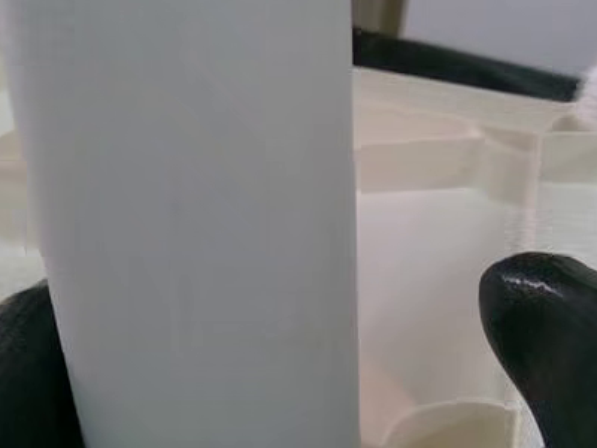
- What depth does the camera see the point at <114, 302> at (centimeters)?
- 6.3 centimeters.
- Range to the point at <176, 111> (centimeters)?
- 5.8 centimeters.
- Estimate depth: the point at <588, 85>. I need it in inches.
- 13.6 inches.
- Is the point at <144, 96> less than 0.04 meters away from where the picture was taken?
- No.
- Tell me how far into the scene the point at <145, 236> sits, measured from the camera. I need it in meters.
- 0.061 meters.
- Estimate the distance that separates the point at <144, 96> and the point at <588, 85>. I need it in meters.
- 0.344 meters.
